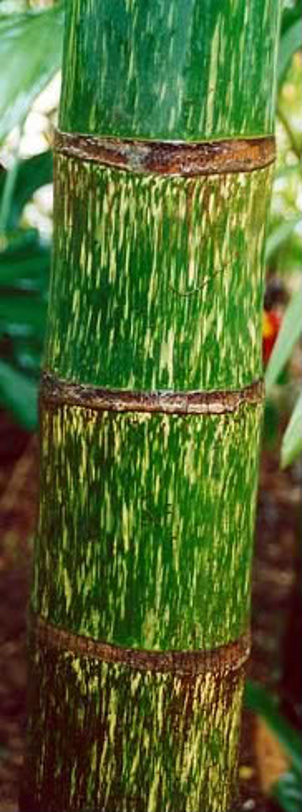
Looking at this photo, what's the depth of the green trunk segment located at (146, 526)?
A: 65 inches
B: 30 inches
C: 6 inches
D: 14 inches
Answer:
B
How far from the camera would you say the brown ring band located at (146, 400) is?
A: 29 inches
B: 19 inches
Answer:
A
Tell me how far it is between the brown ring band located at (146, 400) and the green trunk segment located at (146, 526).
A: 4 inches
B: 2 inches
Answer:
B
If I'm looking through this camera, how far away is the surface at (60, 317)?
A: 30 inches
B: 65 inches
Answer:
A
How far do you reckon the surface at (171, 676) is from the surface at (60, 317)?
A: 1 inch
B: 6 inches
C: 3 inches
Answer:
B
Length of the straight line joining the surface at (160, 277) and the surface at (213, 597)?
A: 14 inches
B: 5 inches
C: 24 inches
D: 8 inches
Answer:
B
How far is the surface at (160, 277) from where the picture was taken?
A: 48 inches
B: 80 inches
C: 29 inches
Answer:
C
